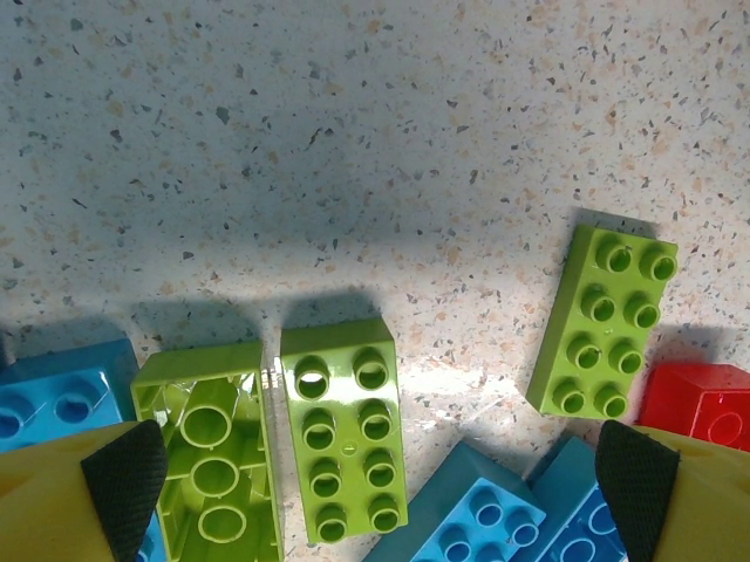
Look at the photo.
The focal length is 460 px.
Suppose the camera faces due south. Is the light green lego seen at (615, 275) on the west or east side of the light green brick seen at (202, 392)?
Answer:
west
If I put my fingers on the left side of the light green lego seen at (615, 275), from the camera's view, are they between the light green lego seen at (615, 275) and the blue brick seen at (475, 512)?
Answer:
yes
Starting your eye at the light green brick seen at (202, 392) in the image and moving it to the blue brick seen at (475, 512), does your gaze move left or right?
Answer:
right
